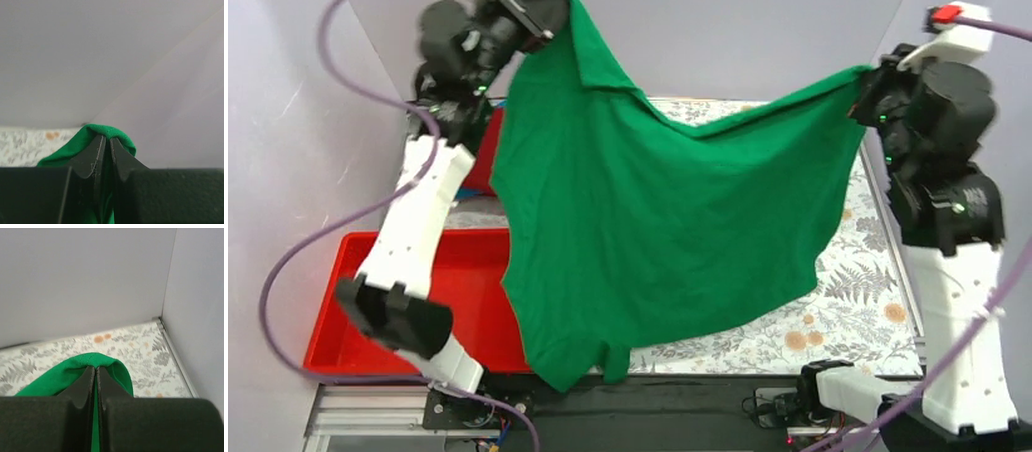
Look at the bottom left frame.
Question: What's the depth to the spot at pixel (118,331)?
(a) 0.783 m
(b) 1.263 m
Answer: a

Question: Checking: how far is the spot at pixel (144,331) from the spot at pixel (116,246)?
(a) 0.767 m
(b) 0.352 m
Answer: b

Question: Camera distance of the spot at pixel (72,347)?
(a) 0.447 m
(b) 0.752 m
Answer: b

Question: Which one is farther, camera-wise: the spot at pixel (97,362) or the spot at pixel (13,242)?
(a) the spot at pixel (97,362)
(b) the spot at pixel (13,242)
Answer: b

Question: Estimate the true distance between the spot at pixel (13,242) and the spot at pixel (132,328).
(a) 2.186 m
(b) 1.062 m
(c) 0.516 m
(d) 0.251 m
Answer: c

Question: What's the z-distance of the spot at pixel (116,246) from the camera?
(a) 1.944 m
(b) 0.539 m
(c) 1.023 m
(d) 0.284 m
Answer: b

